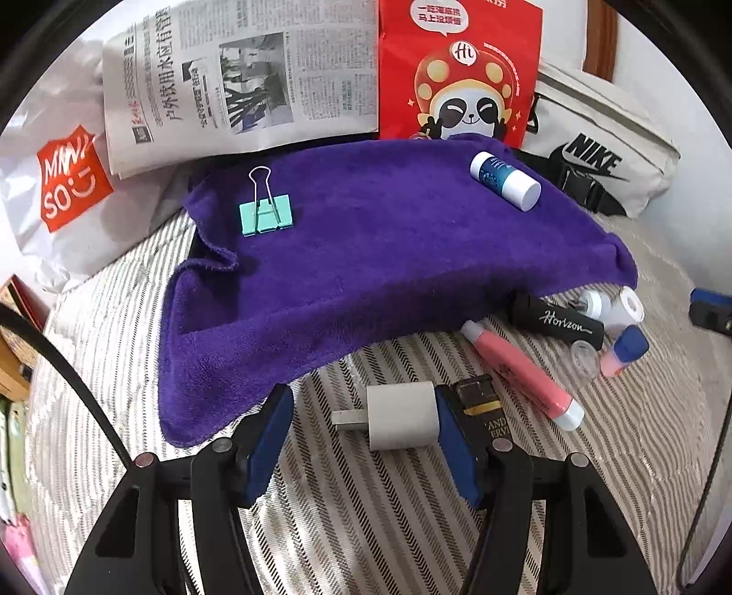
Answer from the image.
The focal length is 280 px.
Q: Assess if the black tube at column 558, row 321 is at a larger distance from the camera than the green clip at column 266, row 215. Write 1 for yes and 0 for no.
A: 0
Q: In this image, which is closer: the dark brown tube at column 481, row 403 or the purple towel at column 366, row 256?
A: the dark brown tube
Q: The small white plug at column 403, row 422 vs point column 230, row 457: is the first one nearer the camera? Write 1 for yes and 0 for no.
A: 0
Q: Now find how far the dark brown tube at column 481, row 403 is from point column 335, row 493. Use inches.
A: 3.1 inches
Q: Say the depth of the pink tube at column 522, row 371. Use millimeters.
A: 126 millimeters
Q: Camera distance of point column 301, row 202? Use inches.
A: 9.2 inches
